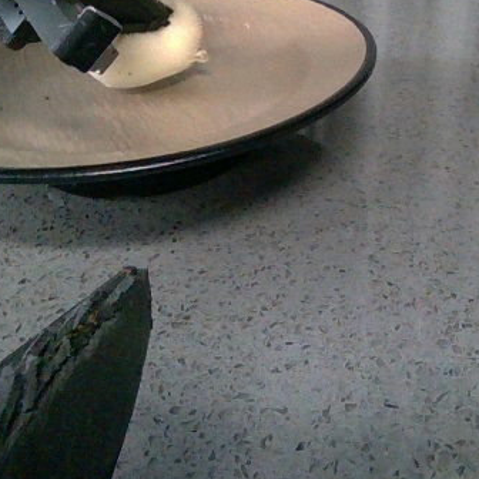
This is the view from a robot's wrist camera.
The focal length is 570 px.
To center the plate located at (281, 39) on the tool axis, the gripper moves 3.2cm to the left and 3.2cm down.
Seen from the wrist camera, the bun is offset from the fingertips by 8.8cm to the left.
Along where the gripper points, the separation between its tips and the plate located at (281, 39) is 23.2cm.
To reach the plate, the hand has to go left.
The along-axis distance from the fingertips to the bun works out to 18.8cm.
